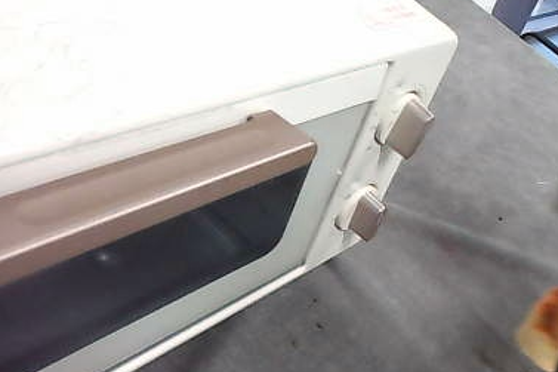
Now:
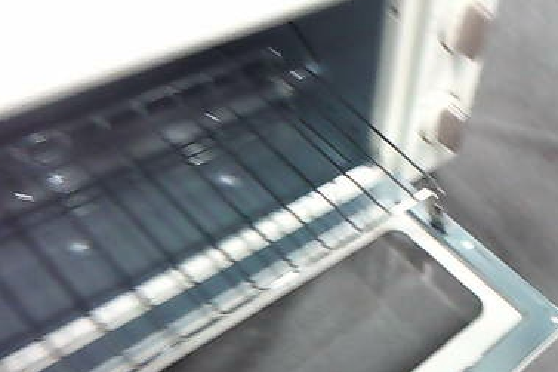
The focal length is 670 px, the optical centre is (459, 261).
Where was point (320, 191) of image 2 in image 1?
[224, 279]
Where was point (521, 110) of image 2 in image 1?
[420, 198]
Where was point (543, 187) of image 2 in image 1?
[443, 280]
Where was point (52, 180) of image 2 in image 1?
out of view
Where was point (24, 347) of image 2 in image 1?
out of view
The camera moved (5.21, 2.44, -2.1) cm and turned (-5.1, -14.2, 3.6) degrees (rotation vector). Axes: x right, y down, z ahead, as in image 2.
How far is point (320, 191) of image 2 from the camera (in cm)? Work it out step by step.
In image 1: (224, 279)
Lens distortion: small
Without the rotation = (224, 279) rotated by (5.1, 14.2, -3.6) degrees = (398, 229)
Shift in x = 398 - 320 = 78 px
Pixels from centre = 398 - 459 = -61 px
Depth = (focal length * move right - pixels from centre * move ahead) / shift = (670 * 5.21 - (-61) * (-2.1)) / 78 = (3490.7 - 128.1) / 78 = 3362.6 / 78 = 43.1 cm
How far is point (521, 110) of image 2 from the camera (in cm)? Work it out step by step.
In image 1: (420, 198)
Lens distortion: small
Without the rotation = (420, 198) rotated by (5.1, 14.2, -3.6) degrees = (582, 133)
Shift in x = 582 - 521 = 61 px
Pixels from centre = 582 - 459 = 123 px
Depth = (focal length * move right - pixels from centre * move ahead) / shift = (670 * 5.21 - 123 * (-2.1)) / 61 = (3490.7 - (-258.3)) / 61 = 3749 / 61 = 61.5 cm
